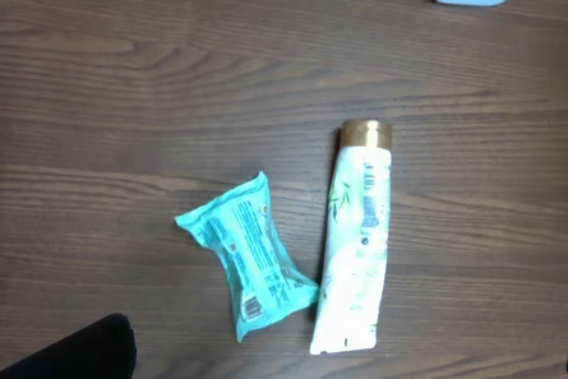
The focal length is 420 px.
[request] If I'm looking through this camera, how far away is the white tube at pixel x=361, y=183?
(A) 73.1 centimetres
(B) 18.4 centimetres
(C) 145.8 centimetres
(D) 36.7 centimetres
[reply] D
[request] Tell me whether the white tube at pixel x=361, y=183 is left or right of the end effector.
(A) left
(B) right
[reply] B
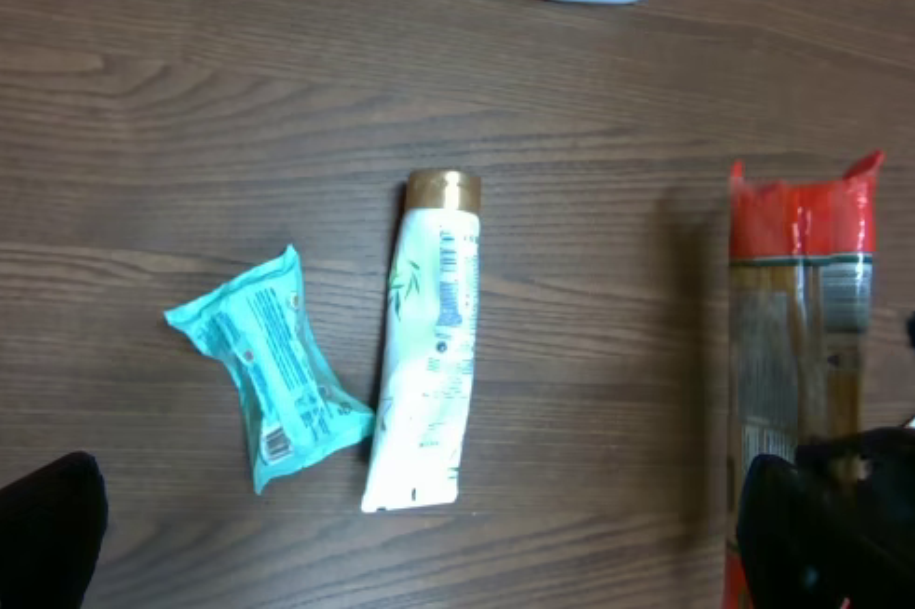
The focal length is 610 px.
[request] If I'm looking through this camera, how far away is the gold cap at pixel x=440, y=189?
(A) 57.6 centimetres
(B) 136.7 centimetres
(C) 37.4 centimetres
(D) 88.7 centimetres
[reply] C
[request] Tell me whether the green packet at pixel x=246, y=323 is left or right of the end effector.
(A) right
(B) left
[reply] B
